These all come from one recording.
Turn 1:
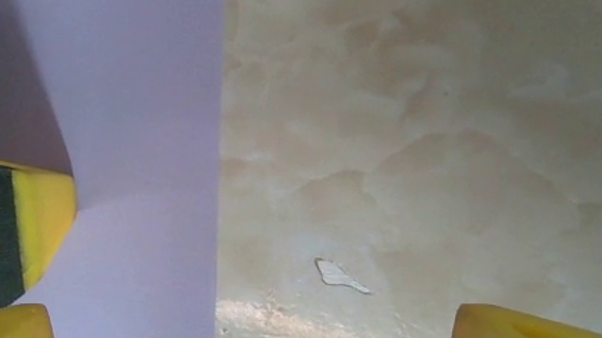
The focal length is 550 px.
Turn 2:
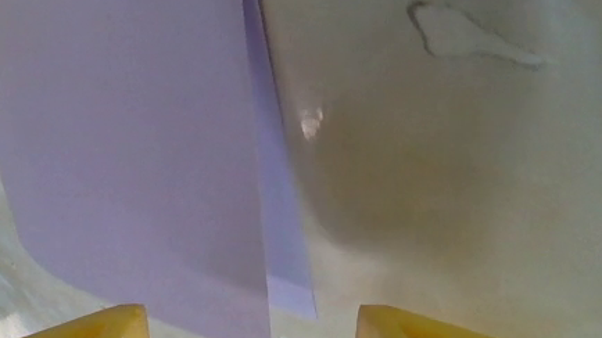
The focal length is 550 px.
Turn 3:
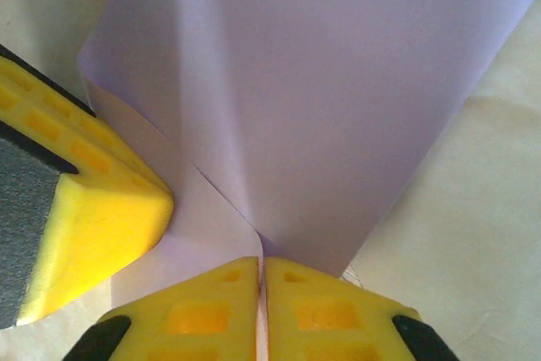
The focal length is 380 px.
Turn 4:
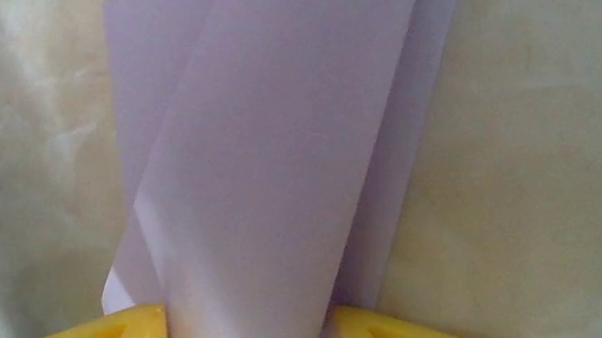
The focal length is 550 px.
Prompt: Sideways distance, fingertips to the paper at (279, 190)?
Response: right 4 millimetres

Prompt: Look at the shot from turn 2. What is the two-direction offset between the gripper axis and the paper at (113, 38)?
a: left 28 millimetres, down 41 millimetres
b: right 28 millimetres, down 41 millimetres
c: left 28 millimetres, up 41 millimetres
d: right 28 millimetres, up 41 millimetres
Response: c

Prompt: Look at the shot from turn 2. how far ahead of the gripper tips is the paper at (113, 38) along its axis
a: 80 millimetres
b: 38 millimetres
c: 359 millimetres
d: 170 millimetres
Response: b

